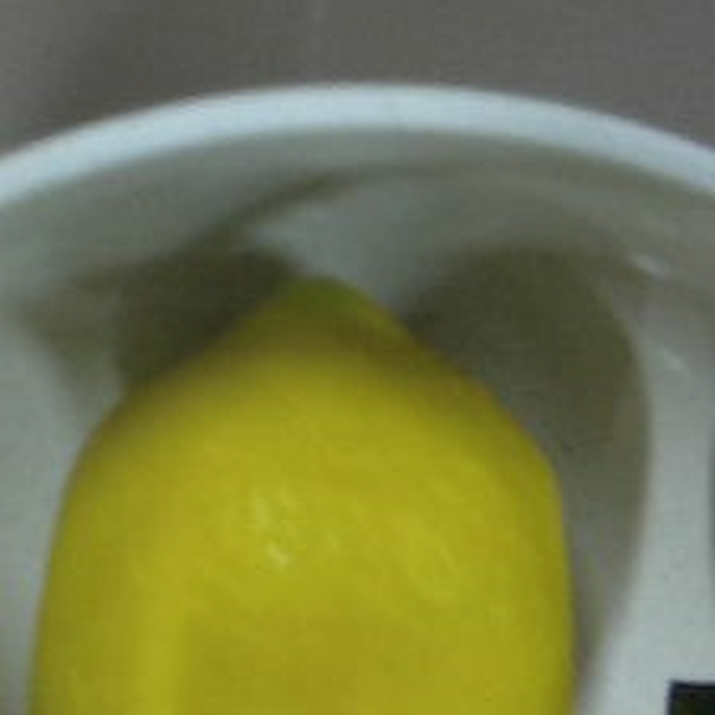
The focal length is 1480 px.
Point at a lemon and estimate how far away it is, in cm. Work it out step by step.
Pixel: (301, 713)
Edge pixels: (39, 632), (569, 632)
Size in the image = 569 - 39 = 530 px
Physical size: about 5.2 cm
Distance = focal length * physical size / size in the image = 1480 * 5.2 / 530 = 14.5 cm
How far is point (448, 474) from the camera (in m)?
0.143
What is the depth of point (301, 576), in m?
0.138
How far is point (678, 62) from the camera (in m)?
0.189
